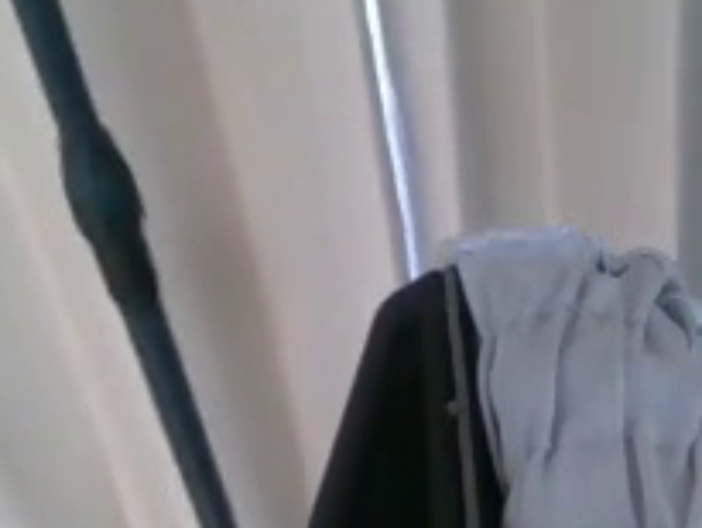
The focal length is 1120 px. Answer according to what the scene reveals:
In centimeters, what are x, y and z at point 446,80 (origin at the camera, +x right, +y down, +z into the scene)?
(6.5, -11.9, 73.6)

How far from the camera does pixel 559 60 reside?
0.74 metres

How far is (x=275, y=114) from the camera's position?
748 mm

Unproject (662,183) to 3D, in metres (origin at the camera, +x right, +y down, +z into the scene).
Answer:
(0.229, -0.059, 0.807)

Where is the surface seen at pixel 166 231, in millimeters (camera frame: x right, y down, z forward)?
(-126, -22, 781)

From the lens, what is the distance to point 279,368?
2.937 ft

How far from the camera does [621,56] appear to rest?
29.07 inches

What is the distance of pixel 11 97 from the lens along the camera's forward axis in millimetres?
705

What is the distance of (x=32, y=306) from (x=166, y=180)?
0.544 ft

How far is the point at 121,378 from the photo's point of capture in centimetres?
88.7

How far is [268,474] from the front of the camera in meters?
0.96

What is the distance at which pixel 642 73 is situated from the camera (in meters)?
0.75

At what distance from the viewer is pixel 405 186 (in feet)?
2.61
